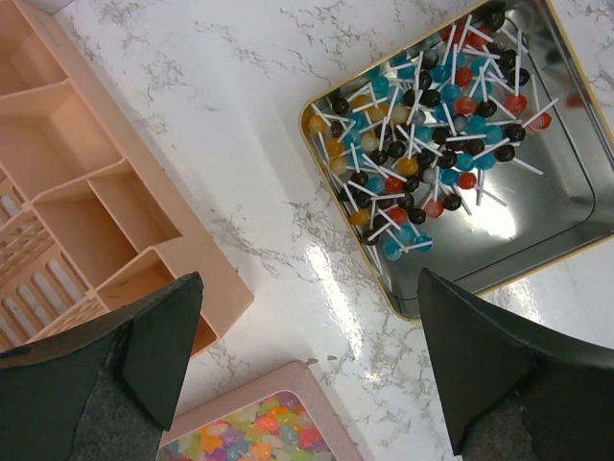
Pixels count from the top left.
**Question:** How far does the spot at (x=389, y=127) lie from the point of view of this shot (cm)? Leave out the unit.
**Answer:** 30.2

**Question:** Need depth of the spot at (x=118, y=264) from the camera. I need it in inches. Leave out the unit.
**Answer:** 12.3

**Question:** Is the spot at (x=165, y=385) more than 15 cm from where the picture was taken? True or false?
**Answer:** false

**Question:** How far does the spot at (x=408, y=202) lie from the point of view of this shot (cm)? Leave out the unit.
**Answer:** 30.7

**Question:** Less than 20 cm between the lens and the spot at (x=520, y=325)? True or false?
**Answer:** true

